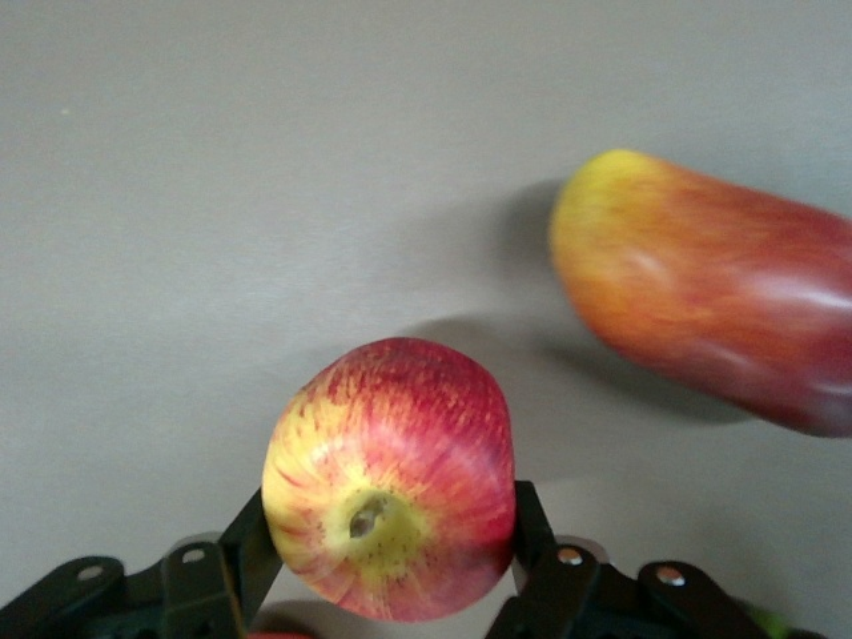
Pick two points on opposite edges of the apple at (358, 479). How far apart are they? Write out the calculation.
Actual size: about 6.3 cm
Endpoints: (262, 479), (513, 479)
Apparent size = 513 - 262 = 251 px
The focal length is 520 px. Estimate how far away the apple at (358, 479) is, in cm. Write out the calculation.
Distance = focal length * actual size / apparent size = 520 * 6.3 / 251 = 13.1 cm
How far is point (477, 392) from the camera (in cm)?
13.4
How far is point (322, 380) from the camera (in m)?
0.134
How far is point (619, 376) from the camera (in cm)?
20.0
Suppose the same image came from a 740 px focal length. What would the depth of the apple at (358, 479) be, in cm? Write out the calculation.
Distance = focal length * actual size / apparent size = 740 * 6.3 / 251 = 18.6 cm
